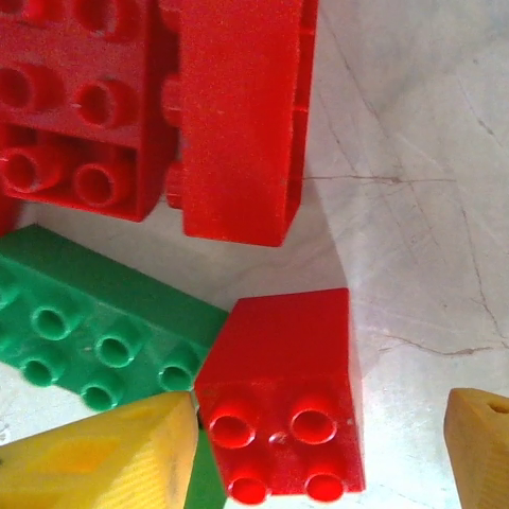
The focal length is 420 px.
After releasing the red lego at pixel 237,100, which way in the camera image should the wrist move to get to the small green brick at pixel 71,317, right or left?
left
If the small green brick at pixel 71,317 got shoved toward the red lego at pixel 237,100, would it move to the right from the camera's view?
yes
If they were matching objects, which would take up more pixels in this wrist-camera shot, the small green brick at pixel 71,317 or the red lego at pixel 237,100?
the red lego
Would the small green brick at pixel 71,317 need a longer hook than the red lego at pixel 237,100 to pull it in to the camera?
yes
